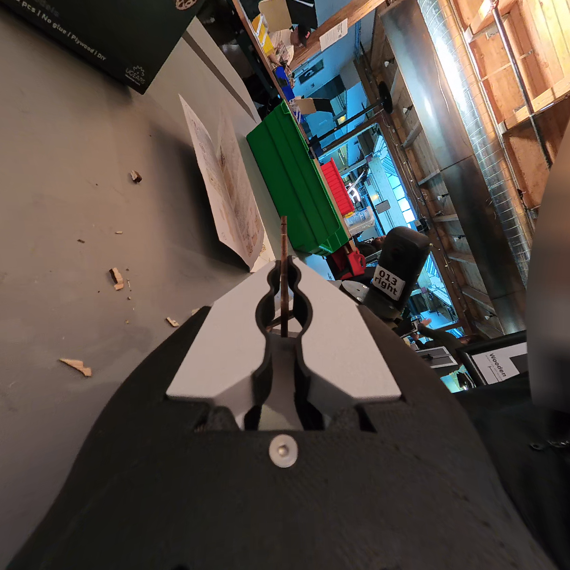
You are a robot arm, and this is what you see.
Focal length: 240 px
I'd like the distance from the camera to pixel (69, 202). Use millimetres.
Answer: It's about 121 mm away.
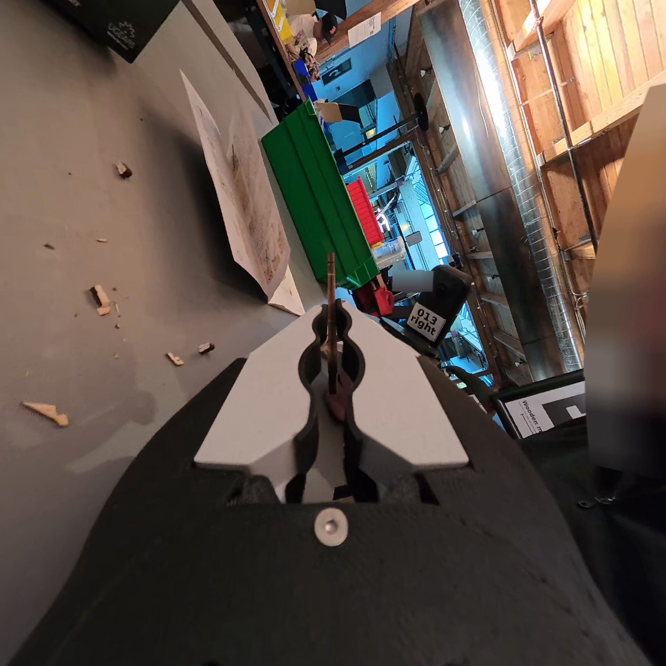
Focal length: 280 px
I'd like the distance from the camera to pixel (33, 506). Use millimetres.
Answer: It's about 75 mm away.
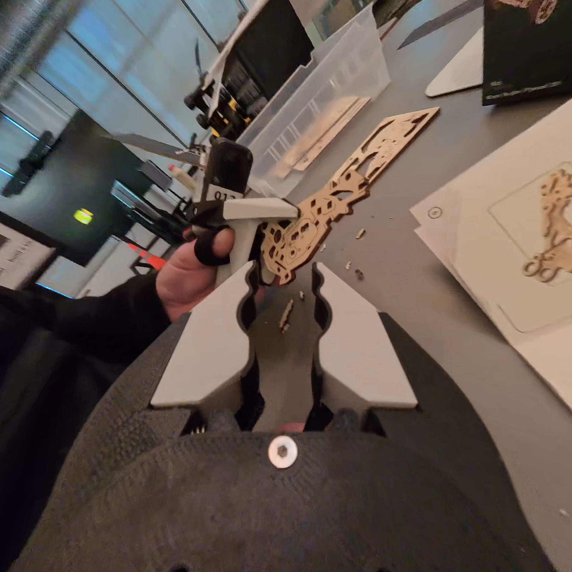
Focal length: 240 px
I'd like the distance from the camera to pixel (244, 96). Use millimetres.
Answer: It's about 718 mm away.
